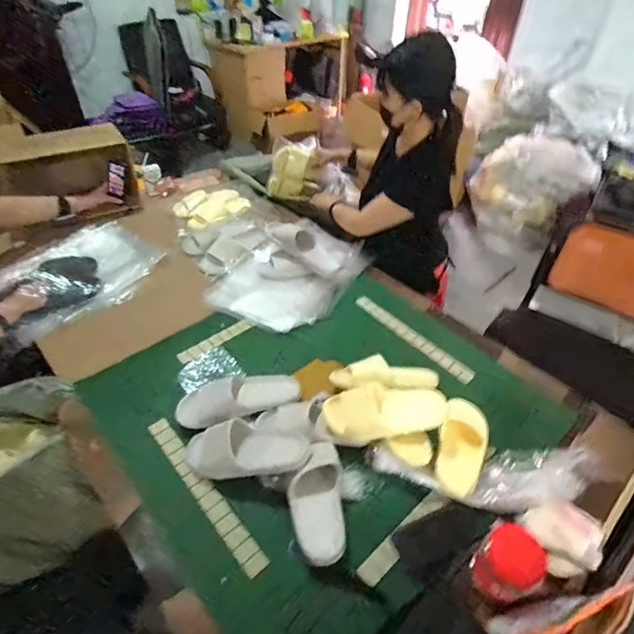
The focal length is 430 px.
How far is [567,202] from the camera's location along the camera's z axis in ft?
8.090

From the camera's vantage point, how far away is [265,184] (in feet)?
5.609

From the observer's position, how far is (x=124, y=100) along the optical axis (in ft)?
8.079

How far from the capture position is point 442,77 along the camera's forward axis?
113.6 centimetres

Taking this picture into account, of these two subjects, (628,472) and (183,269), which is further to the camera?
(183,269)

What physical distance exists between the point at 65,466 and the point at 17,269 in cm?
59.2

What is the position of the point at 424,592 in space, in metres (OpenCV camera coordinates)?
(0.186, 0.478, 0.750)

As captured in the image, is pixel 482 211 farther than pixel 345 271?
Yes

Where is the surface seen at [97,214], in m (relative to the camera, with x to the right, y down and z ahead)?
(-0.758, -0.355, 1.494)

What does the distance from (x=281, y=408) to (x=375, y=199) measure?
717 millimetres

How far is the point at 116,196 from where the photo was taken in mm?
1511

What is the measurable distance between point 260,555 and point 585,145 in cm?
262.9

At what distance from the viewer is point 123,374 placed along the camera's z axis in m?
1.025

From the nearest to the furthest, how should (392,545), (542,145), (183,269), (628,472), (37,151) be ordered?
(392,545), (628,472), (37,151), (183,269), (542,145)

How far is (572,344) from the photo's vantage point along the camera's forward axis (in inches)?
59.45

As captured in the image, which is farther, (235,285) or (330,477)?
(235,285)

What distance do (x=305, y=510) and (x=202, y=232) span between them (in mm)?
988

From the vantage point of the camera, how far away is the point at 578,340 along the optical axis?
4.935 feet

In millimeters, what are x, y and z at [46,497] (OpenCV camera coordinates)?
(-581, 388, 930)

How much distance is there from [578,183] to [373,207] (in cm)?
174.6

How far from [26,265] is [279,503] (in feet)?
3.177

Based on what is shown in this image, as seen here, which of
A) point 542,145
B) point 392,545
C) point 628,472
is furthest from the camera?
point 542,145

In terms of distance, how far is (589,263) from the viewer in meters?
2.350
